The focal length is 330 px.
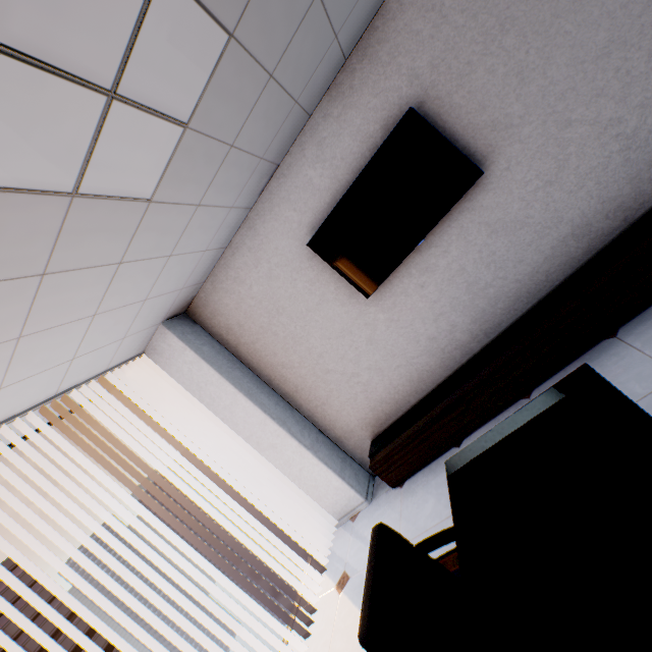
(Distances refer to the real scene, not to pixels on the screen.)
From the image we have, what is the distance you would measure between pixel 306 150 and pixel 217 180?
101 centimetres

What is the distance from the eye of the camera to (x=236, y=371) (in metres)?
3.73

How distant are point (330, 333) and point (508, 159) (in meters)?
2.22

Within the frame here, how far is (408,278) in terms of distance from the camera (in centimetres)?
315

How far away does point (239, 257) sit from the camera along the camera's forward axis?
11.5 feet

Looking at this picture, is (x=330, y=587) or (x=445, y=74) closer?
(x=445, y=74)

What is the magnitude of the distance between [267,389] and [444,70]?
11.4 feet

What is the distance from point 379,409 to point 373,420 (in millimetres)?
166

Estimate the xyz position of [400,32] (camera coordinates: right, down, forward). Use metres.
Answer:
(0.60, -2.34, 2.60)

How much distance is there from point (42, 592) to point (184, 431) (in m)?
58.8

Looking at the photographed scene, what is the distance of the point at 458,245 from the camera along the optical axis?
2.96 metres

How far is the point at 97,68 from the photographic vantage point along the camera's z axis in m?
1.25

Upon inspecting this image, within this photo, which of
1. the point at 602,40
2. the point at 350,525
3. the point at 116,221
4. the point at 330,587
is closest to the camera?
the point at 116,221

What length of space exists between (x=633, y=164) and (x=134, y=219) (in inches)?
142

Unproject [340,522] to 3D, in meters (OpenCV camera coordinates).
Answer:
(0.17, 2.25, 3.75)

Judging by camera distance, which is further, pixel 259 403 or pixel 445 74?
pixel 259 403

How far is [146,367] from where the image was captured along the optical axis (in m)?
3.76

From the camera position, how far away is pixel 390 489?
135 inches

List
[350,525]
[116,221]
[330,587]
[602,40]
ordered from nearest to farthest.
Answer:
[116,221], [602,40], [330,587], [350,525]

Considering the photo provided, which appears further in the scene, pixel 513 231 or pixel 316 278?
pixel 316 278

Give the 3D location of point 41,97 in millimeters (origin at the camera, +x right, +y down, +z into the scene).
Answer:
(-1024, -822, 1172)

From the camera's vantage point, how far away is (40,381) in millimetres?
2447

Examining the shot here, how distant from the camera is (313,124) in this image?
2949 millimetres
